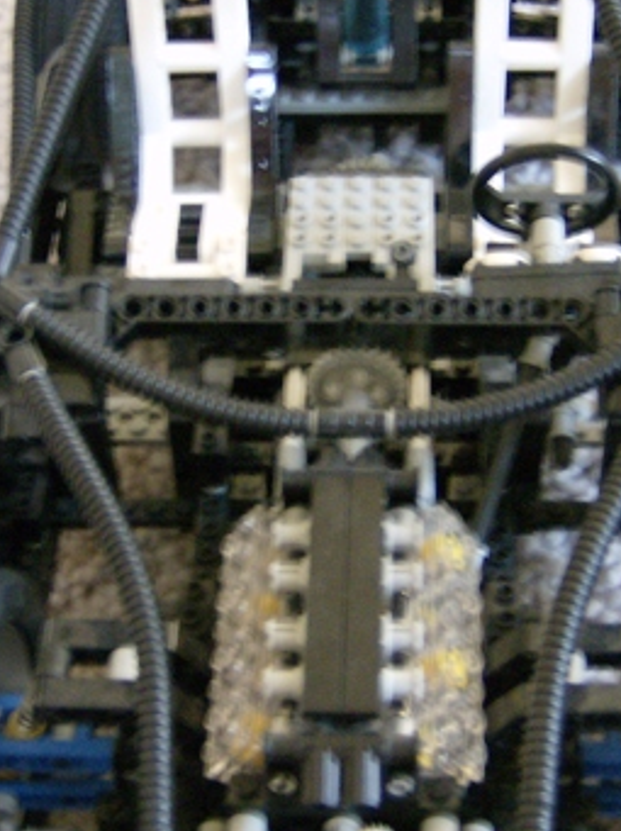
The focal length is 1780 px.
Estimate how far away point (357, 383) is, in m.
0.454
